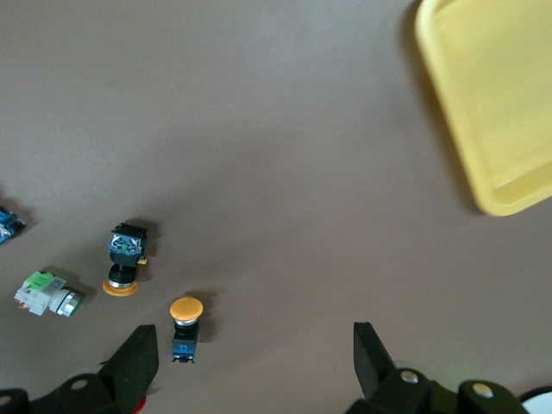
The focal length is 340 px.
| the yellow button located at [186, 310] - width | 3.9 centimeters. |
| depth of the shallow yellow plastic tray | 35.1 centimeters. |
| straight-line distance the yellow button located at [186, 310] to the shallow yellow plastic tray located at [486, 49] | 44.3 centimeters. |
